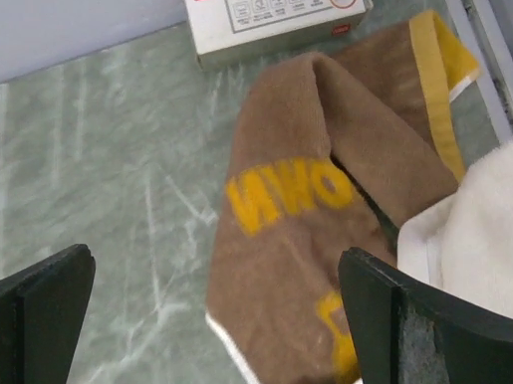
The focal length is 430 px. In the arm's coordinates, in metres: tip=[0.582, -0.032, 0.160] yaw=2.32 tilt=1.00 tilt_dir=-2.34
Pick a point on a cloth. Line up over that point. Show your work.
Cloth: at (346, 139)
Spot straight below the gripper: (239, 256)
Offset right in the picture ≈ 0.066 m
Offset up in the picture ≈ 0.072 m
Picture right, in the arm's axes = (cos(yaw), sin(yaw)) = (cos(2.32), sin(2.32)) = (-0.681, 0.732)
Picture up, in the arm's axes = (-sin(yaw), cos(yaw)) = (-0.732, -0.681)
Move = offset right × picture right + offset up × picture up = 0.066 × (-0.681, 0.732) + 0.072 × (-0.732, -0.681) = (-0.098, -0.001) m
Target = tip + move = (0.582, -0.032) + (-0.098, -0.001) = (0.484, -0.033) m
Distance to move = √((-0.098)² + (-0.001)²) = 0.098 m
Lined up before the move (within 0.02 m)? 0.098 ≥ 0.02, so no
